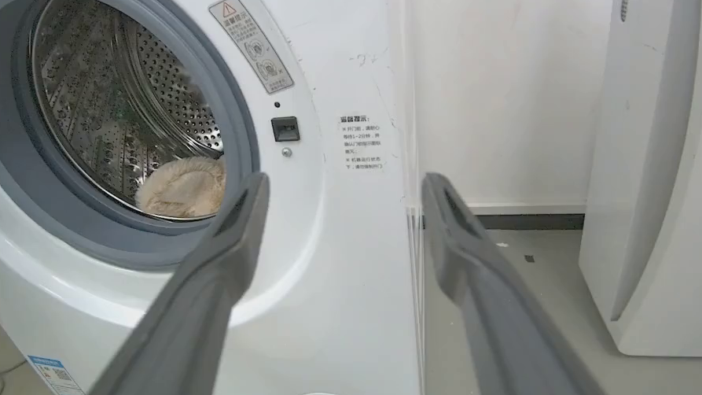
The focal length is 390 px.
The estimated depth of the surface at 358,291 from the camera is 38.9 cm.
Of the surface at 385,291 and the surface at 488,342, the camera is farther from the surface at 385,291.
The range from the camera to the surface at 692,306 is 53.7 cm.
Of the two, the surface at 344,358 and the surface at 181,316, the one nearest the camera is the surface at 181,316.
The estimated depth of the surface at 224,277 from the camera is 8.0 cm.
